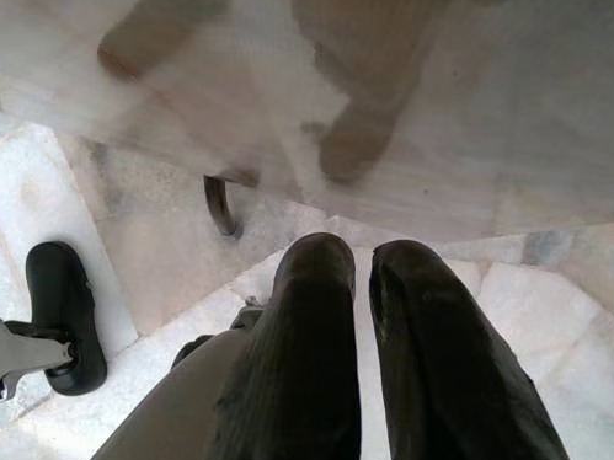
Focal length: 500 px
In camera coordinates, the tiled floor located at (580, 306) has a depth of 0.637 m.
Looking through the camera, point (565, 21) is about 0.069 m away.
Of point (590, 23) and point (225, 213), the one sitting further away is point (225, 213).
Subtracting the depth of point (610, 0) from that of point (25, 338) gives 0.478 m.
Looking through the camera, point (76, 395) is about 0.634 m away.
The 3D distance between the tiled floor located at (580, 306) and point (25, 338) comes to 0.666 m.
